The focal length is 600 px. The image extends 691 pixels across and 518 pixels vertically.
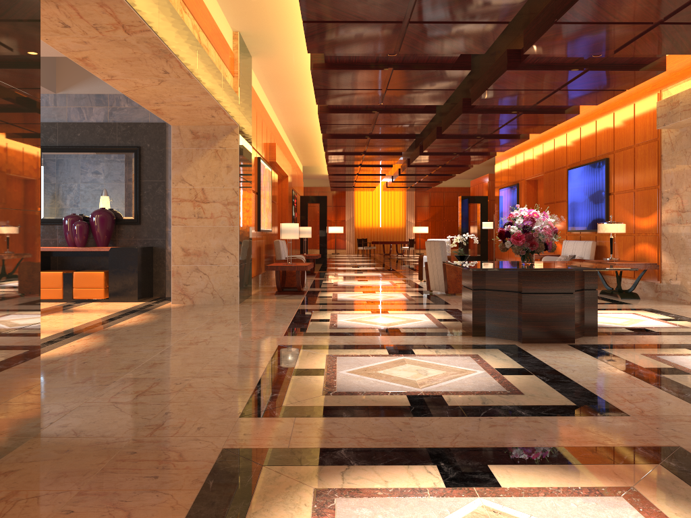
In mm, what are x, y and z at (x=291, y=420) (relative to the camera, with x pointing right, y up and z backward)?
(-311, -1063, -3427)

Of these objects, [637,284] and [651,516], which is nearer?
[651,516]

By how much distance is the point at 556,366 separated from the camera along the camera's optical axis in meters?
4.83

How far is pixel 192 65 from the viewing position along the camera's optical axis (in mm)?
6208

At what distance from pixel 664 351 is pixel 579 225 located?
8.06 meters

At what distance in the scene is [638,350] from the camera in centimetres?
551

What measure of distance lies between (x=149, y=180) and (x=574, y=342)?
7.34m

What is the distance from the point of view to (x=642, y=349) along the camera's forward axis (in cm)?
557

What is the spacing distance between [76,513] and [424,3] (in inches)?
200

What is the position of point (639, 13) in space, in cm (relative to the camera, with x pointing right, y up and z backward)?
(294, 222, -599)

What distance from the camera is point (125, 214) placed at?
400 inches

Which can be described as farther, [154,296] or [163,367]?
[154,296]

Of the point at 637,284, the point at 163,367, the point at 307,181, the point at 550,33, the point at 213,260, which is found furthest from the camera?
the point at 307,181

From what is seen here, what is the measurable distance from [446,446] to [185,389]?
76.9 inches

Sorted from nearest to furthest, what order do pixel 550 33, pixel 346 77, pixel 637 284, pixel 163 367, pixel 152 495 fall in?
pixel 152 495 → pixel 163 367 → pixel 550 33 → pixel 346 77 → pixel 637 284

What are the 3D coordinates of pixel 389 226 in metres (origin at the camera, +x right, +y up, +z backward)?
(2.43, 0.45, -33.41)

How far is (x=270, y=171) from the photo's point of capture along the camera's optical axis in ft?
43.7

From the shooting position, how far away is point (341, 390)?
13.4 feet

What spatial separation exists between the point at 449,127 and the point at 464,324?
6.64 meters

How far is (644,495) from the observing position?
2443 millimetres

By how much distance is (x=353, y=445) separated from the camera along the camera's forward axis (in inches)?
119

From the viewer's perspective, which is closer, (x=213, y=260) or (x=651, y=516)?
(x=651, y=516)

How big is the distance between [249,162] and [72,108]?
316cm
